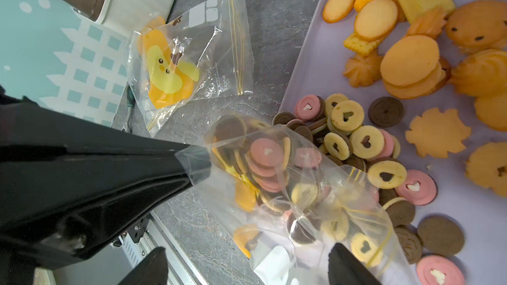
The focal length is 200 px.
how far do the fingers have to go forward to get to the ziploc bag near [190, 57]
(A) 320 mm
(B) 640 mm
(A)
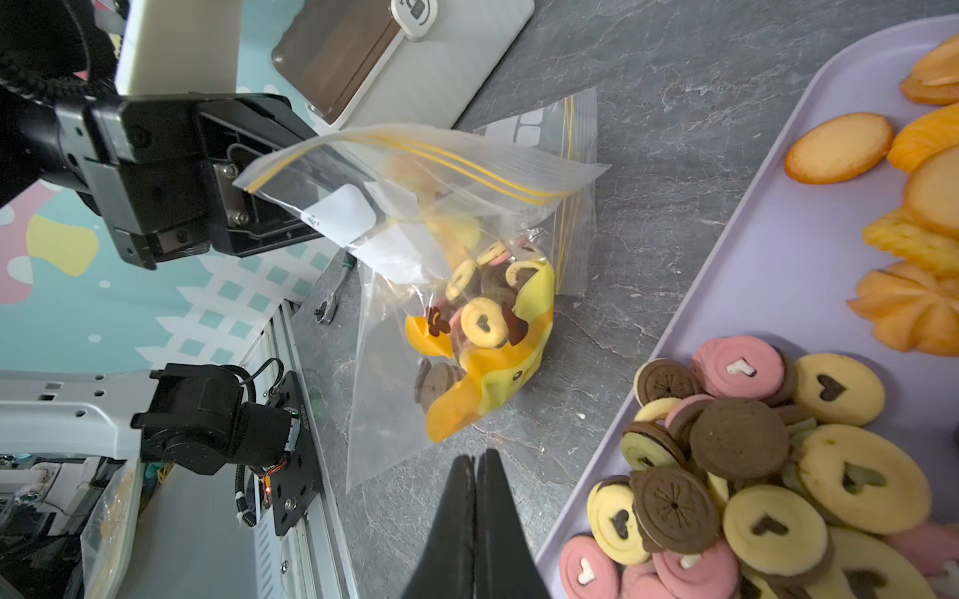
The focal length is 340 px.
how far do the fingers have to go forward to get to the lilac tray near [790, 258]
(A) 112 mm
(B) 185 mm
(A)
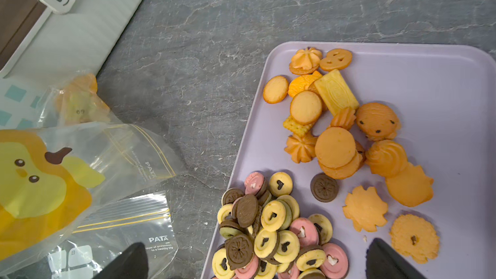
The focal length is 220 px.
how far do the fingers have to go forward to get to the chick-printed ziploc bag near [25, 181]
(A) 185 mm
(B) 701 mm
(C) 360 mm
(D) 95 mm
(D)
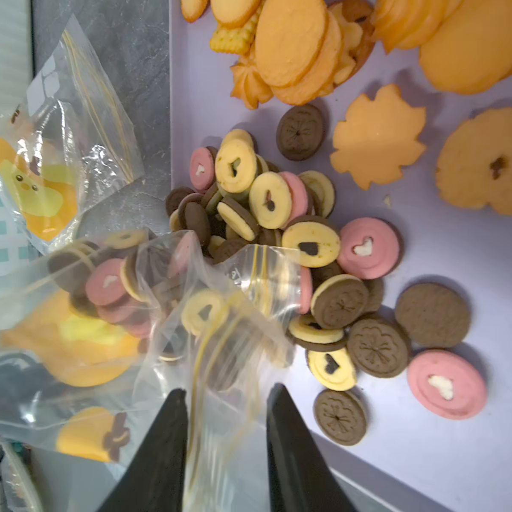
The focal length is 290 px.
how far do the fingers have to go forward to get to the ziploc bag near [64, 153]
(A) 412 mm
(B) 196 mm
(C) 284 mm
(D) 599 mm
(C)
